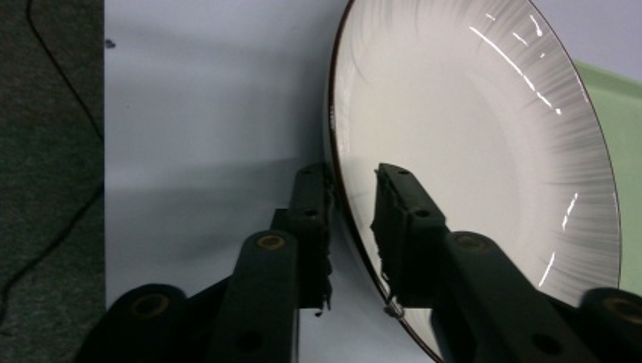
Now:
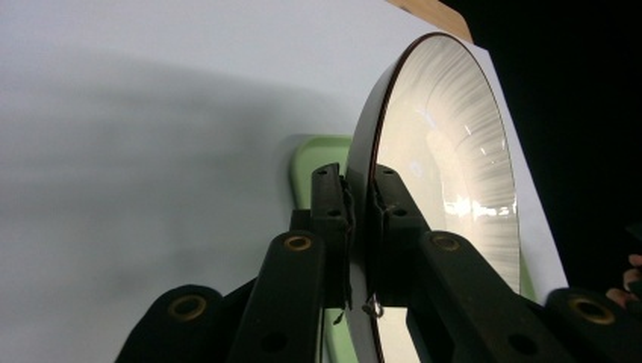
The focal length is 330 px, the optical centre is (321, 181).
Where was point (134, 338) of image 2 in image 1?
on the gripper
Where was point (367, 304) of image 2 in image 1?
on the gripper
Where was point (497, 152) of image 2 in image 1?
moved
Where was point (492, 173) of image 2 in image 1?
moved
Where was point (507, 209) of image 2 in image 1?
moved
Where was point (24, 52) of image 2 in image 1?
out of view
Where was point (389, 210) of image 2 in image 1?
on the gripper
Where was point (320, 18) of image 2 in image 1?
out of view
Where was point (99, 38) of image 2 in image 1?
out of view
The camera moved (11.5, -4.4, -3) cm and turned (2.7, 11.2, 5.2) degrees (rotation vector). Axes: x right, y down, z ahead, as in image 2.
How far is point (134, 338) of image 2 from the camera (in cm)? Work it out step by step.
Match in image 1: it moves with the camera, so can't triangulate
Estimated depth ≈ 5.0 cm
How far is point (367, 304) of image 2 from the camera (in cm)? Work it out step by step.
Match in image 1: it moves with the camera, so can't triangulate
Estimated depth ≈ 8.4 cm
